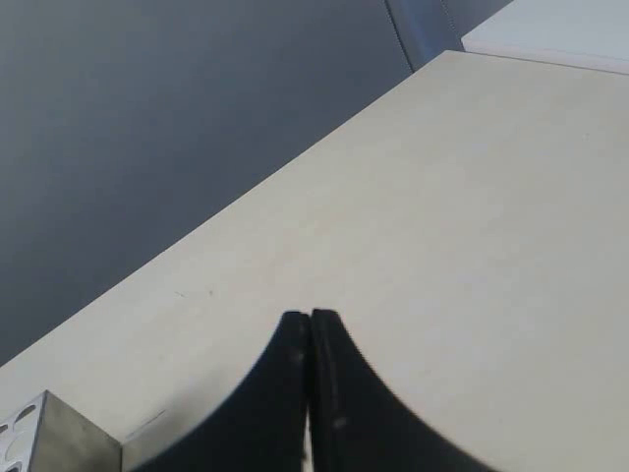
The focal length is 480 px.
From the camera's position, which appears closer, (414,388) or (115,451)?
(414,388)

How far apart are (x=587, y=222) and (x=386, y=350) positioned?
0.167 m

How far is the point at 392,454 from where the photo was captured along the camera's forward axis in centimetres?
6.3

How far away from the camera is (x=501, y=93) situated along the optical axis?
0.528 m

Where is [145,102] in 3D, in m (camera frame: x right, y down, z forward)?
(-0.284, -0.192, 0.829)

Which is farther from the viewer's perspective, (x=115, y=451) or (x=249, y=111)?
(x=249, y=111)

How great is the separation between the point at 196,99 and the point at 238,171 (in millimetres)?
156

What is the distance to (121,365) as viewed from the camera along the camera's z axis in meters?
0.514

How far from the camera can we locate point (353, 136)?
642 mm

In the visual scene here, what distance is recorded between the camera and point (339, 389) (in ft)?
0.266

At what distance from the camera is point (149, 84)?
0.820 m

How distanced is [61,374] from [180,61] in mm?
517

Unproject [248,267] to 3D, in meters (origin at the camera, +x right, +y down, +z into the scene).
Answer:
(-0.071, 0.057, 0.530)

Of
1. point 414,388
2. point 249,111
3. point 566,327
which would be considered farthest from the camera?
point 249,111

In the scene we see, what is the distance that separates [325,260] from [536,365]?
0.220 metres

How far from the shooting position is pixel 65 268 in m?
0.888

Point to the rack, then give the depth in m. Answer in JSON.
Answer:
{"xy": [49, 437], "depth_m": 0.350}

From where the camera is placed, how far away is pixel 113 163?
2.786ft
